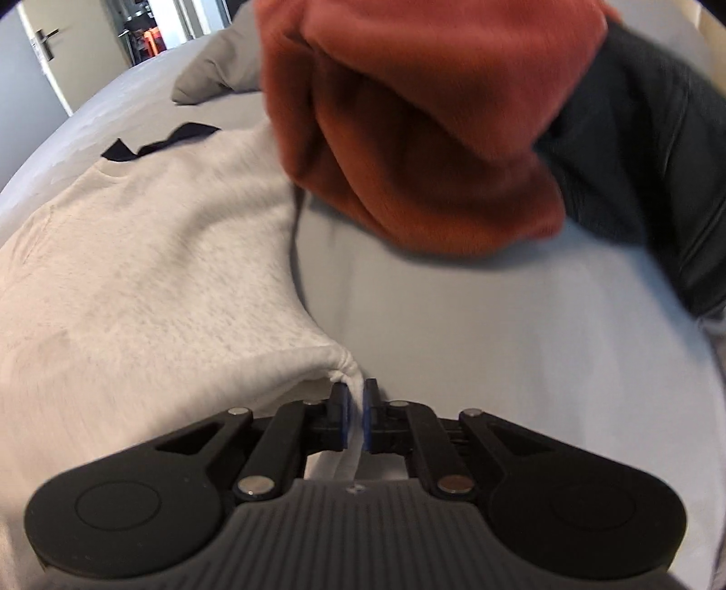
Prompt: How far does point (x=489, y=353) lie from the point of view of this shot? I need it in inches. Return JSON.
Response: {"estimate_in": 6.9}

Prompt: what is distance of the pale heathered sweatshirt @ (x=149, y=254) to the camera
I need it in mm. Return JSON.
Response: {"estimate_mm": 195}

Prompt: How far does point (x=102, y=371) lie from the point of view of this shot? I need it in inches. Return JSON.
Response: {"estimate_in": 6.1}

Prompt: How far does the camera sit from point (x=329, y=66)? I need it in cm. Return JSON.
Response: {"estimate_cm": 13.6}

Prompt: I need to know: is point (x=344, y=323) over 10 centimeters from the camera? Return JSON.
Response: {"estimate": true}

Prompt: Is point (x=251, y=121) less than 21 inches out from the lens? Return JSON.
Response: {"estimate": true}

